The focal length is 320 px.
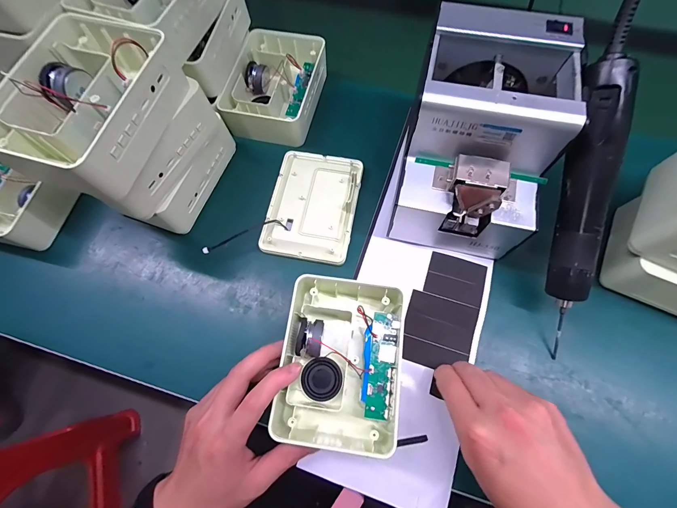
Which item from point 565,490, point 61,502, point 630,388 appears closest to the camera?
point 565,490

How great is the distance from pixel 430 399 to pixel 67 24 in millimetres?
471

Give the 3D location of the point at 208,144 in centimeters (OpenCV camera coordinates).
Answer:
(-14.5, -12.2, 35.3)

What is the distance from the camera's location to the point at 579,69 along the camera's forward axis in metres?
0.259

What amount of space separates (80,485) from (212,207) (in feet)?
3.955

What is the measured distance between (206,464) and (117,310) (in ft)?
0.644

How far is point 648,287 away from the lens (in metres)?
0.306

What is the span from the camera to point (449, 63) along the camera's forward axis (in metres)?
0.302

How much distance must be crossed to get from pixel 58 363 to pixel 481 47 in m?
1.352

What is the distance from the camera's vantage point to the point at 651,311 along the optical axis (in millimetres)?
328

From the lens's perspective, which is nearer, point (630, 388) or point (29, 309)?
point (630, 388)

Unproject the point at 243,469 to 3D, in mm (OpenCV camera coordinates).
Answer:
(-78, 178, 262)

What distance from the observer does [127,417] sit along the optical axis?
3.037 ft

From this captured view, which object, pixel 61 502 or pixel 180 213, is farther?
pixel 61 502

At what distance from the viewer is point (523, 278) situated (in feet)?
1.151

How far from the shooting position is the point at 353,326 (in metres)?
0.333

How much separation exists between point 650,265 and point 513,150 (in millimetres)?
162

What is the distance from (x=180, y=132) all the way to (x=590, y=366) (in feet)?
1.508

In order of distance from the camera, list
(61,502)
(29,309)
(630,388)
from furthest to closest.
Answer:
(61,502) > (29,309) > (630,388)

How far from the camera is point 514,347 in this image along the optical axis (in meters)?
0.325

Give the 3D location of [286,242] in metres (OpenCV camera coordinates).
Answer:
(-0.058, -0.012, 0.357)

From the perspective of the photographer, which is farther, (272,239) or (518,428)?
(272,239)

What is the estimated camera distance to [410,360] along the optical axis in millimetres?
322
